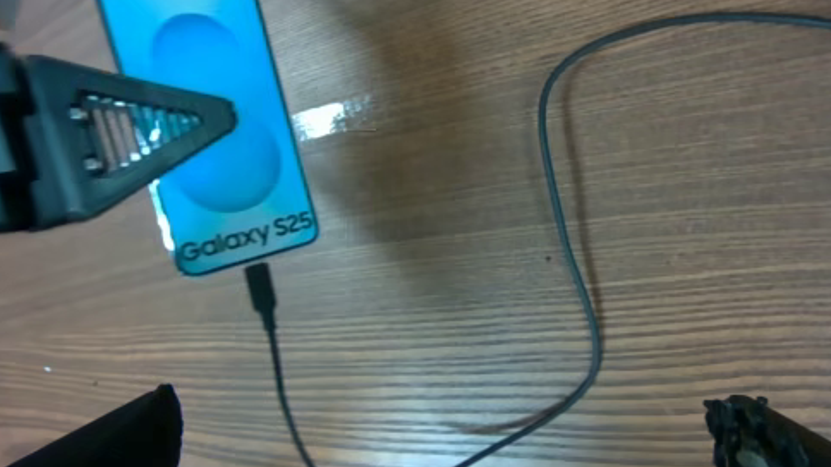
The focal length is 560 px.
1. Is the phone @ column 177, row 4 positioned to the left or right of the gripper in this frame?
Left.
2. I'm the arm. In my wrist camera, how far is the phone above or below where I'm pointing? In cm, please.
Up: 5.5cm.
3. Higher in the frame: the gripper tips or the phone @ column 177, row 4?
The phone @ column 177, row 4.
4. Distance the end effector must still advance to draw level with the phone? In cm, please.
Approx. 19.2cm.
